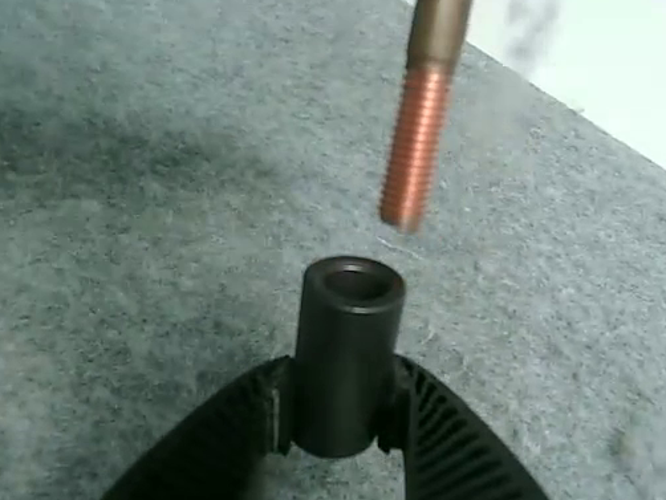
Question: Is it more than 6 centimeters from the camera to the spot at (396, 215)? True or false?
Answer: True.

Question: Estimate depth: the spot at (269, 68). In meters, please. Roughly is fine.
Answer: Approx. 0.37 meters.

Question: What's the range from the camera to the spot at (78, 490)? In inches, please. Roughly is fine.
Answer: Approx. 7 inches.

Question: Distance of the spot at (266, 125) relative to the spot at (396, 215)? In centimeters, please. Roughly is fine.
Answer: Approx. 23 centimeters.

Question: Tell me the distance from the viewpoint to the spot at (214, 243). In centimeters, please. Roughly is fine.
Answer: Approx. 26 centimeters.

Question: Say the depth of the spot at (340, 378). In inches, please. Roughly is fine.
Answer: Approx. 4 inches.

